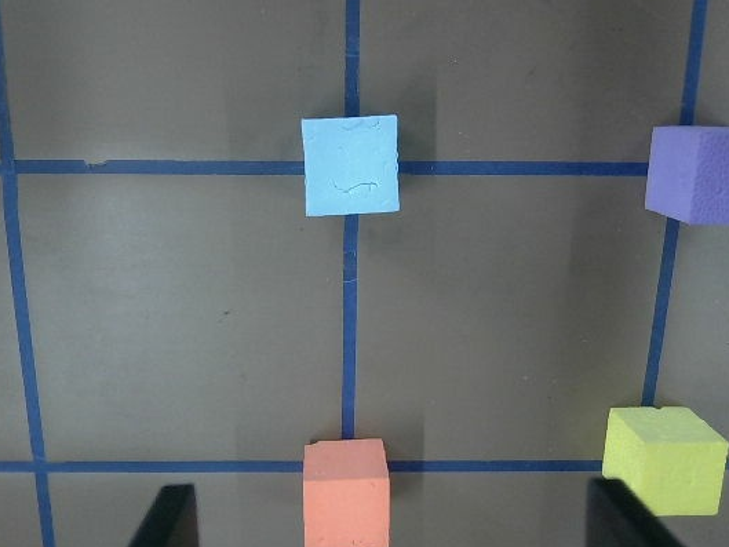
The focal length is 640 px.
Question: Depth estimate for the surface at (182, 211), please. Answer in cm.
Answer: 46.1 cm

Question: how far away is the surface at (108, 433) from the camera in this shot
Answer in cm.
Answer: 50.2 cm

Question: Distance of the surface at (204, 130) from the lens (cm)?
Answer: 44.7 cm

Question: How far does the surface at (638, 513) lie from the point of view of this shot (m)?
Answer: 0.129 m

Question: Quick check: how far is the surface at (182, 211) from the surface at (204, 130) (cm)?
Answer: 6.1 cm

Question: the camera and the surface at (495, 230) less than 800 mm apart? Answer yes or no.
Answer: yes

